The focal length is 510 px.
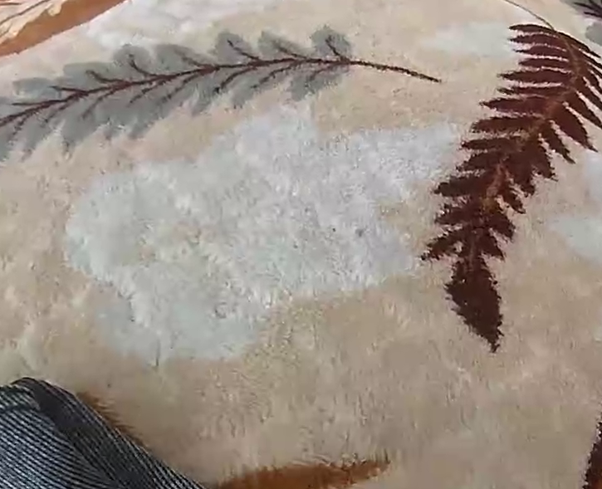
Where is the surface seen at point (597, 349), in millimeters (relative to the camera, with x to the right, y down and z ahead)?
(99, 26, 146)

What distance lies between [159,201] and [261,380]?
0.227ft

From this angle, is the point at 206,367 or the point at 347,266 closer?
the point at 206,367

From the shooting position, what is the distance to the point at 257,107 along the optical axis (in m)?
0.191

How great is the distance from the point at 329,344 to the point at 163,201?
0.071 m

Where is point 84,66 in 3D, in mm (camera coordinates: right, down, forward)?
(-90, -86, 208)

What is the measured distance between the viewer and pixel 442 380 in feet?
0.443

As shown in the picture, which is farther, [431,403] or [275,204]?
[275,204]

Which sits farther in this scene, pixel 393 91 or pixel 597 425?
pixel 393 91

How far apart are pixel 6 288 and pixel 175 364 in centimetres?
6.3

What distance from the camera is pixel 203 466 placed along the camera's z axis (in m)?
0.116

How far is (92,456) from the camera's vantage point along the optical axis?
103mm

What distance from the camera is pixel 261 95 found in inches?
7.69

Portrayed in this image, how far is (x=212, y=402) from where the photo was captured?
126 mm

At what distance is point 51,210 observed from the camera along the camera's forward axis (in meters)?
0.159

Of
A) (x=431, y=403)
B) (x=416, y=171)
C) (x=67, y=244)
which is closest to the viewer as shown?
(x=431, y=403)

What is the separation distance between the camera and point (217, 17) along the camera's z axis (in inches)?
9.15

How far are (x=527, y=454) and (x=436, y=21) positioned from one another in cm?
21.1

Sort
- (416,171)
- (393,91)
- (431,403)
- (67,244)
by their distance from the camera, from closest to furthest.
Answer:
(431,403) < (67,244) < (416,171) < (393,91)

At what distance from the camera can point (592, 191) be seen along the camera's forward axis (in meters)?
0.185

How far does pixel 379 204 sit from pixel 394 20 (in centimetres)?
12.9

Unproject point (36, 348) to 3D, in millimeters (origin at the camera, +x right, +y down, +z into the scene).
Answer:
(-75, 27, 130)

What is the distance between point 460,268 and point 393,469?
67mm
